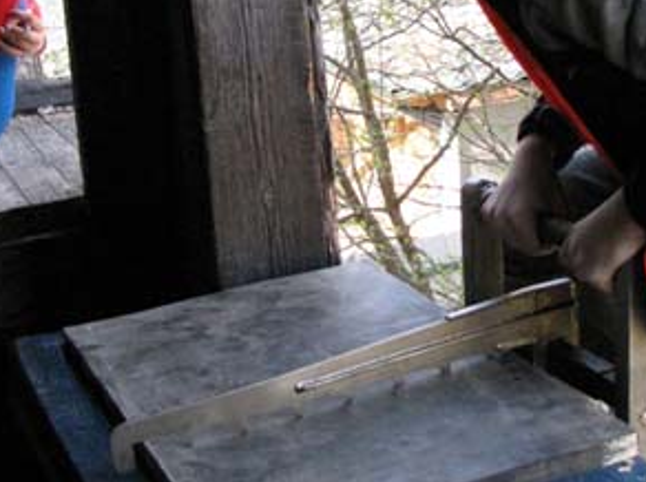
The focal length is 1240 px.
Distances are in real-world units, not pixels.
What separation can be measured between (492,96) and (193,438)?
5068 mm

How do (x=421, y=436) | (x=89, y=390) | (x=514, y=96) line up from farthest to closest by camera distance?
(x=514, y=96) → (x=89, y=390) → (x=421, y=436)

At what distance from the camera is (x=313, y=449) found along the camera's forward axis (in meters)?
1.53

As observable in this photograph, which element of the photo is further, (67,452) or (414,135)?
(414,135)

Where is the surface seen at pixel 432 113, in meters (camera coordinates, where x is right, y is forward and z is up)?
(0.58, 6.51, 0.67)

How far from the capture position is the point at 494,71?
20.4 ft

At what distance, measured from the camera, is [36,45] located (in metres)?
2.72

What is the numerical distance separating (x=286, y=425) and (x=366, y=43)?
15.9 feet

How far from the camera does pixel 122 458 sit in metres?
1.61

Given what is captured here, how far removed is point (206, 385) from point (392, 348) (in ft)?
0.91

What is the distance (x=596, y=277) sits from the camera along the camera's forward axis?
5.11ft

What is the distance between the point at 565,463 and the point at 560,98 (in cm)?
48

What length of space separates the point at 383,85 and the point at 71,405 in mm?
4770

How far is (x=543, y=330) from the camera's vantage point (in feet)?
5.64

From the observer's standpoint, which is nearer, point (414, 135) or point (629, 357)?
point (629, 357)

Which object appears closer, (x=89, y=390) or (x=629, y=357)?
(x=629, y=357)

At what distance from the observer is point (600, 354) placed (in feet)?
5.87

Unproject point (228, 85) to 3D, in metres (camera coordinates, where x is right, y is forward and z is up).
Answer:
(-0.15, 2.00, 0.25)

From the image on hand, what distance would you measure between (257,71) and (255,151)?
5.2 inches

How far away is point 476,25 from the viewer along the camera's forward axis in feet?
20.5

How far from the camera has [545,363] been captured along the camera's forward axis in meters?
1.76

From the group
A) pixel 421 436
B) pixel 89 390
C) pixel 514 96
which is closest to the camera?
pixel 421 436

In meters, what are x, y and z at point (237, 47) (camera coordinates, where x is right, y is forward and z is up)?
(-0.14, 2.00, 0.31)
